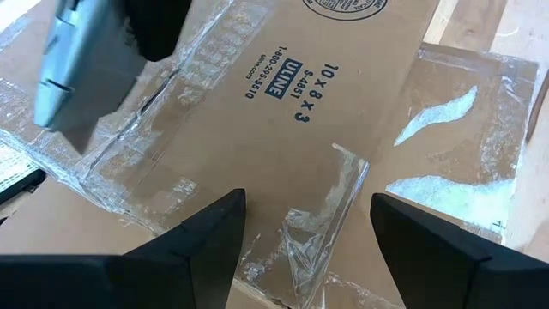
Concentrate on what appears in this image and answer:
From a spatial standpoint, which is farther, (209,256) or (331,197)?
(331,197)

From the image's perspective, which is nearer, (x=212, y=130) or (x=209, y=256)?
(x=209, y=256)

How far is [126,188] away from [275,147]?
6.5 centimetres

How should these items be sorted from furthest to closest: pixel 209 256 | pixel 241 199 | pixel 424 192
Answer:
pixel 424 192 → pixel 241 199 → pixel 209 256

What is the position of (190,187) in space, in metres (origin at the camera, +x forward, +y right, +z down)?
(0.116, -0.036, 0.013)

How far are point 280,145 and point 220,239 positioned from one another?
5.2 cm

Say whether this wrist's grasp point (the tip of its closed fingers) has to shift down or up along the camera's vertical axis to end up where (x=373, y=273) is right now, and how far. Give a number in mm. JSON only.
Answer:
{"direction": "down", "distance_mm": 54}

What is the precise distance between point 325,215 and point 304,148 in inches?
1.19

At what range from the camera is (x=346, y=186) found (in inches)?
4.50

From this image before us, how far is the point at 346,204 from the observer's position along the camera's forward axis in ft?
0.367

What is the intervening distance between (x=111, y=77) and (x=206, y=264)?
0.240 feet

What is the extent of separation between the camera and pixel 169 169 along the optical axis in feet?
0.391

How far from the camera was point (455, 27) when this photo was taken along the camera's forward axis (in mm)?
253

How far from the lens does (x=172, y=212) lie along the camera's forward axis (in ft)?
0.364

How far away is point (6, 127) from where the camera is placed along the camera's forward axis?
12.8 cm

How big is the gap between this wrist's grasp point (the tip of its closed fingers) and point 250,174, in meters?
0.026

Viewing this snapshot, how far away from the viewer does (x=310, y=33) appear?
14.9 cm

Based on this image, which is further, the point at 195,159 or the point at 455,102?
the point at 455,102

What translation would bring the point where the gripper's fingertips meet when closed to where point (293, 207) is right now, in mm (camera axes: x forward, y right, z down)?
(2, -3, 1)

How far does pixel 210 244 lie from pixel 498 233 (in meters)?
0.197

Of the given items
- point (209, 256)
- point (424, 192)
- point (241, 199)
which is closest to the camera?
point (209, 256)

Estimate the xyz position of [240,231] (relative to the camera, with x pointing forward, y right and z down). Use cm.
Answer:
(10.2, -1.3, 2.7)

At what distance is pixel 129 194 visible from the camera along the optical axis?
11.5 centimetres

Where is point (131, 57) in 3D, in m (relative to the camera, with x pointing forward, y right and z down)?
(0.099, -0.052, -0.036)

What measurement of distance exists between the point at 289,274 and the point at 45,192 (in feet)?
0.680

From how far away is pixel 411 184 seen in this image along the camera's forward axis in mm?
197

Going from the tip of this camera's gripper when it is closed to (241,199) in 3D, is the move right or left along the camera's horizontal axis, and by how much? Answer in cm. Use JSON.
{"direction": "left", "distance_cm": 2.3}
